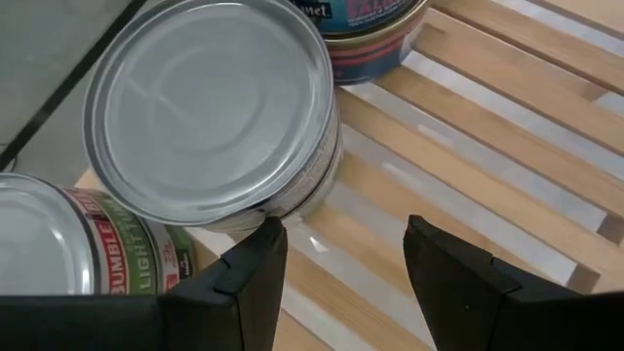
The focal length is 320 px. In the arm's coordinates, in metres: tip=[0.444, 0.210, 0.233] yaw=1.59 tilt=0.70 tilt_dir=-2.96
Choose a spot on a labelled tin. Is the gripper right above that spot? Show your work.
Labelled tin: at (58, 258)
Spot straight below the gripper: (349, 248)
Offset right in the image ≈ -0.084 m
Offset up in the image ≈ -0.010 m
Image right, in the arm's axes = (cos(yaw), sin(yaw)) = (cos(1.59), sin(1.59)) = (-0.019, 1.000)
Image up, in the arm's axes = (-sin(yaw), cos(yaw)) = (-1.000, -0.019)
Move = offset right · image right + offset up · image up = -0.084 · (-0.019, 1.000) + (-0.010) · (-1.000, -0.019) = (0.012, -0.084) m
Goal = tip + move = (0.444, 0.210) + (0.012, -0.084) = (0.456, 0.126) m
Distance to move = √(0.012² + (-0.084)²) = 0.085 m
Lined up (within 0.02 m)? 0.085 ≥ 0.02, so no
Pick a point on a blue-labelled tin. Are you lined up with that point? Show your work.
Blue-labelled tin: at (366, 24)
Spot straight below the gripper: (349, 248)
Offset right in the image ≈ 0.011 m
Offset up in the image ≈ 0.077 m
Image right, in the arm's axes = (cos(yaw), sin(yaw)) = (cos(1.59), sin(1.59)) = (-0.019, 1.000)
Image up, in the arm's axes = (-sin(yaw), cos(yaw)) = (-1.000, -0.019)
Move = offset right · image right + offset up · image up = 0.011 · (-0.019, 1.000) + 0.077 · (-1.000, -0.019) = (-0.077, 0.010) m
Goal = tip + move = (0.444, 0.210) + (-0.077, 0.010) = (0.367, 0.220) m
Distance to move = √((-0.077)² + 0.010²) = 0.078 m
Lined up (within 0.02 m)? 0.078 ≥ 0.02, so no
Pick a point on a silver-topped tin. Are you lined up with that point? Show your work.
Silver-topped tin: at (219, 111)
Spot straight below the gripper: (349, 248)
Offset right in the image ≈ -0.040 m
Offset up in the image ≈ 0.039 m
Image right, in the arm's axes = (cos(yaw), sin(yaw)) = (cos(1.59), sin(1.59)) = (-0.019, 1.000)
Image up, in the arm's axes = (-sin(yaw), cos(yaw)) = (-1.000, -0.019)
Move = offset right · image right + offset up · image up = -0.040 · (-0.019, 1.000) + 0.039 · (-1.000, -0.019) = (-0.038, -0.041) m
Goal = tip + move = (0.444, 0.210) + (-0.038, -0.041) = (0.406, 0.169) m
Distance to move = √((-0.038)² + (-0.041)²) = 0.056 m
Lined up (within 0.02 m)? 0.056 ≥ 0.02, so no
